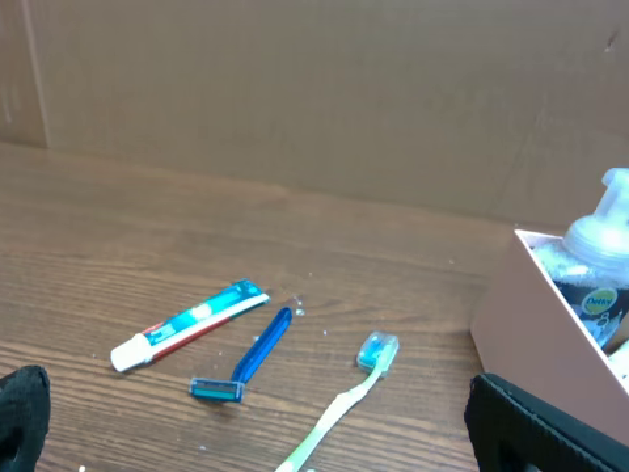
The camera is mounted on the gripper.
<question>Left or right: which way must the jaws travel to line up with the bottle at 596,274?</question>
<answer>Right.</answer>
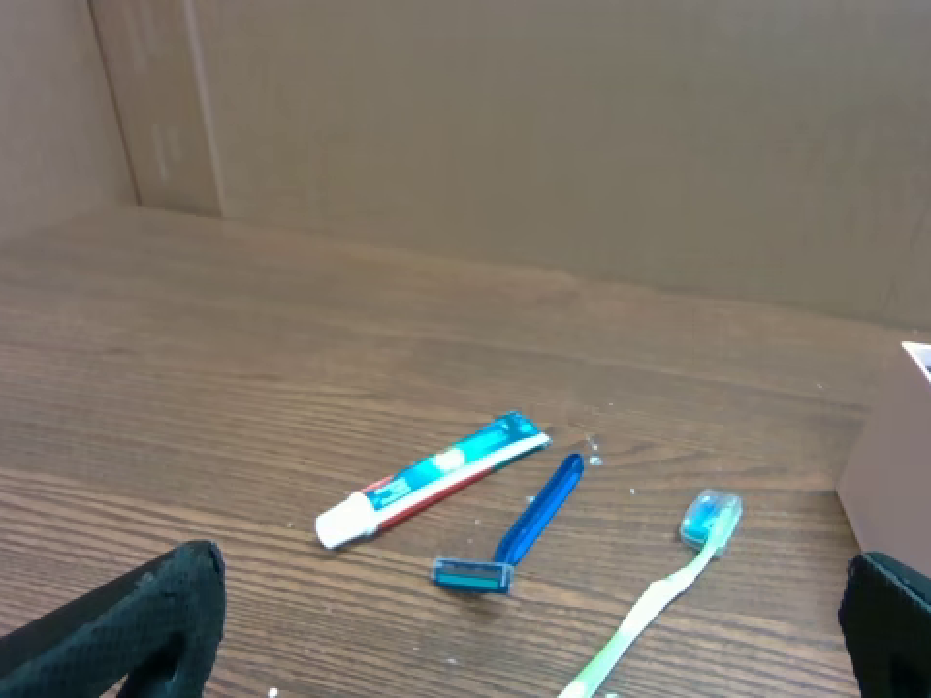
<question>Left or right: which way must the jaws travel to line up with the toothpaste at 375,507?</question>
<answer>Left.</answer>
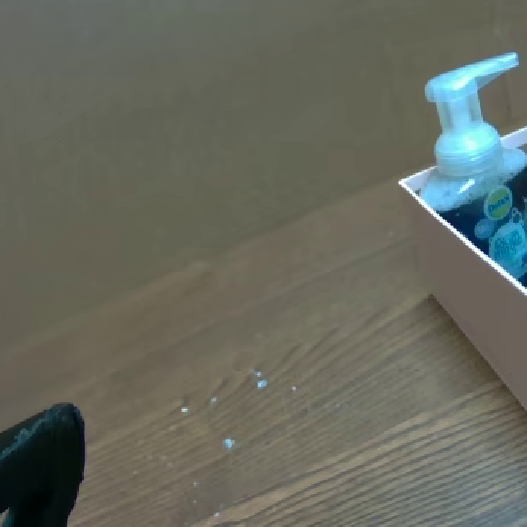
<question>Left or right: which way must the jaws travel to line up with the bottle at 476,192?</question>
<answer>Right.</answer>
